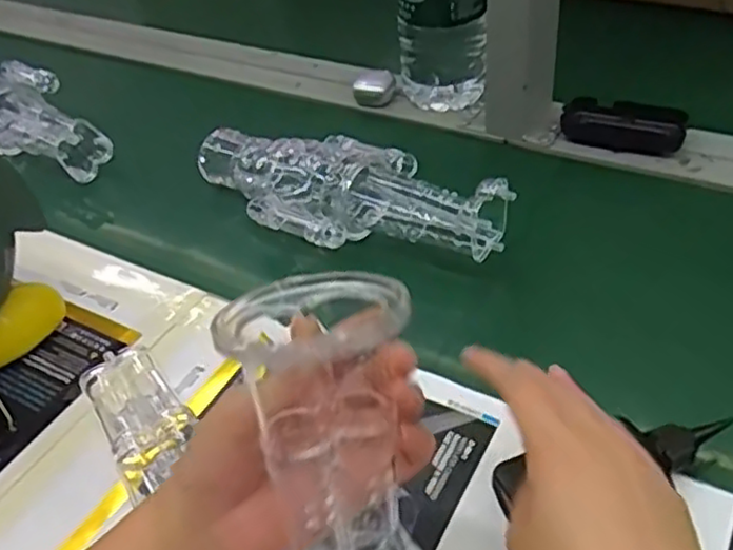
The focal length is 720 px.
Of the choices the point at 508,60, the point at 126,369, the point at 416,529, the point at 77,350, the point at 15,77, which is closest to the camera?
the point at 416,529

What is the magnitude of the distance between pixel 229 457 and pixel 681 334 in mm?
504

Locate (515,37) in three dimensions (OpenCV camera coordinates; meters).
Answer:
(0.130, -0.207, 0.630)

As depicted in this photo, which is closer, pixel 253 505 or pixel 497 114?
pixel 253 505

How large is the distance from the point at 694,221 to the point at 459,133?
235mm

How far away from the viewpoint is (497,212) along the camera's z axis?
0.568 meters

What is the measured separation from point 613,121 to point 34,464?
1.876 ft

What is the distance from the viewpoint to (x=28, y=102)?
0.783 meters

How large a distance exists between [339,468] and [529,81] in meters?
0.467

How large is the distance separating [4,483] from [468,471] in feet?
0.965

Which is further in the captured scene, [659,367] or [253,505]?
[659,367]

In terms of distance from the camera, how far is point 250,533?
12.18 inches

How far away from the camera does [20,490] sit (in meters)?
0.457

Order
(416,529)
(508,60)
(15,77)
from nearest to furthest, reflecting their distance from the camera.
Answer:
(416,529)
(508,60)
(15,77)

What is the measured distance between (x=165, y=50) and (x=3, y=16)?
316 millimetres

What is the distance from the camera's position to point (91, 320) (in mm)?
570

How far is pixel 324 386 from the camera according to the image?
29.3 cm

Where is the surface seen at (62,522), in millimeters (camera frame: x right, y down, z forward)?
(-189, 154, 448)

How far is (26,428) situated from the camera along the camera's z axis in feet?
1.601

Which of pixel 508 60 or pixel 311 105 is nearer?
pixel 508 60

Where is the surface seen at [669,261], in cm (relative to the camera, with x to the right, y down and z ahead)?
(27.5, -1.2, 65.5)

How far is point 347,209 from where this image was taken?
0.602m

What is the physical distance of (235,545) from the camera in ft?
1.017
